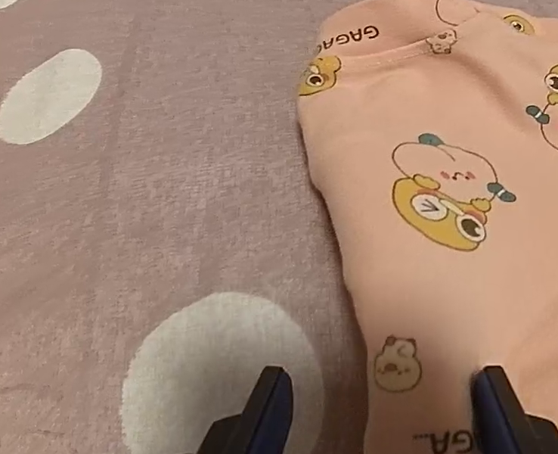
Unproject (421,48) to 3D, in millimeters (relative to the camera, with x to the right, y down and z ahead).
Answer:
(52, -71, 164)

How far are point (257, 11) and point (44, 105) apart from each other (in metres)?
0.124

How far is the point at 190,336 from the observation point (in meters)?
0.140

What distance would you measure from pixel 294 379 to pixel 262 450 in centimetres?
4.7

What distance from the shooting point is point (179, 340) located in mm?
140

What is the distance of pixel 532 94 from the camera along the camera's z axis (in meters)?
0.155

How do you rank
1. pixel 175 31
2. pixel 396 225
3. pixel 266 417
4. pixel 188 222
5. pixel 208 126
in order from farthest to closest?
pixel 175 31, pixel 208 126, pixel 188 222, pixel 396 225, pixel 266 417

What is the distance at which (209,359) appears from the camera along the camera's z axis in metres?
0.136

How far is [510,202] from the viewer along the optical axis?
0.130 meters

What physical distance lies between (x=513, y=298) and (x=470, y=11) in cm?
12.0

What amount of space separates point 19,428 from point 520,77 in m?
0.223

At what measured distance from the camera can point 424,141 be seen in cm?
14.3

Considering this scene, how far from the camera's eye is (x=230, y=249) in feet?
0.515

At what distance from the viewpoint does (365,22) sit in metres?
0.167

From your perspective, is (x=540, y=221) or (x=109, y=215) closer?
(x=540, y=221)

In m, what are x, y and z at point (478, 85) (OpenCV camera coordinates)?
(0.073, -0.056, 0.158)

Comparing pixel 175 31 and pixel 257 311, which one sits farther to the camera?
pixel 175 31
